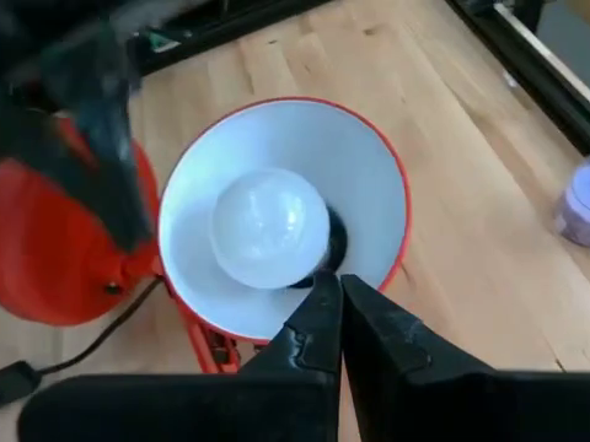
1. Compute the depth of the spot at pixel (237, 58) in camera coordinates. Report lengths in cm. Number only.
46.9
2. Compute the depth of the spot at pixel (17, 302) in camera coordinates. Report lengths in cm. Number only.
22.6
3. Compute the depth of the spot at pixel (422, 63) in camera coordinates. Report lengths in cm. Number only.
39.2
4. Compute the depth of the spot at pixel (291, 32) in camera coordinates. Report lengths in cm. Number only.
46.8
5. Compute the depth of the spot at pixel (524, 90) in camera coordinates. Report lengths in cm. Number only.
34.5
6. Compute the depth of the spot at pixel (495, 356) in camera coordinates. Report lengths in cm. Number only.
25.0
